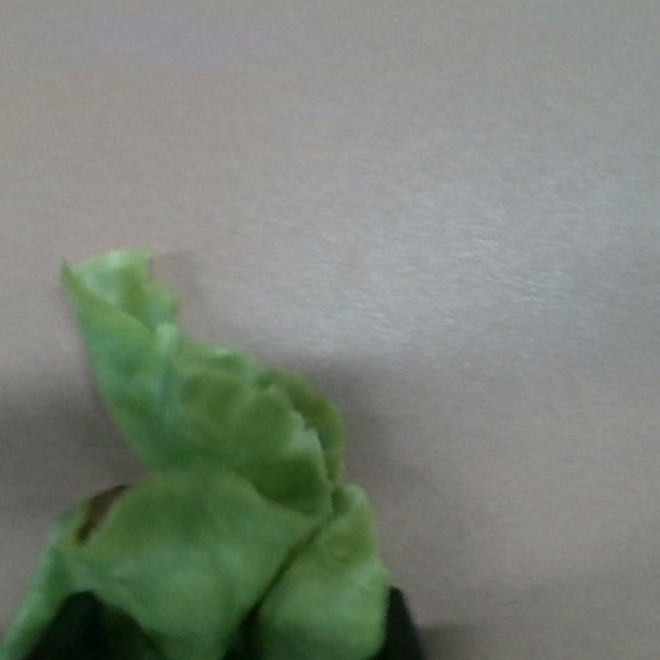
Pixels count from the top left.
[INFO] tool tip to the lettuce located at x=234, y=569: 46 mm.
